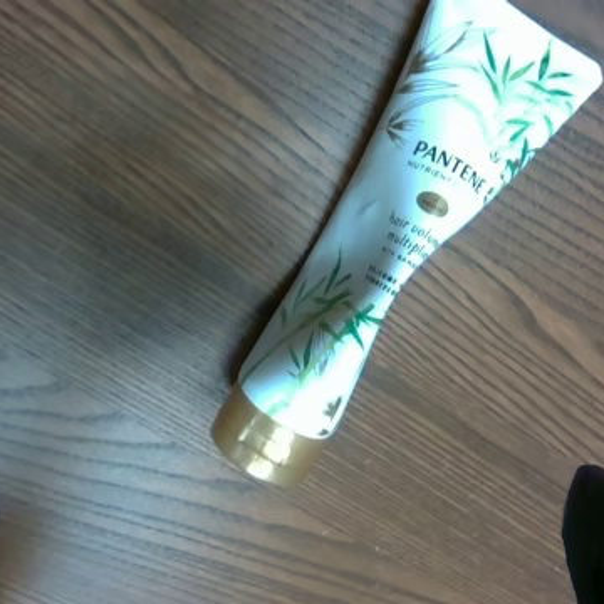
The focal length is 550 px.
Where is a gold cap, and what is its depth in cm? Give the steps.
Position in the image: (274, 453)
Edges: (218, 414), (307, 471)
Apparent span = sqrt((307 - 218)**2 + (471 - 414)**2) = 106 px
Physical span ~ 4.4 cm
Distance = focal length * physical span / apparent span = 550 * 4.4 / 106 = 22.8 cm
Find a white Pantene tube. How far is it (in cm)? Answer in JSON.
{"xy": [497, 83], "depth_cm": 20.4}
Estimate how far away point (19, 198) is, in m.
0.234
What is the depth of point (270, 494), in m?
0.291
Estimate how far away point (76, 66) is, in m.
0.219
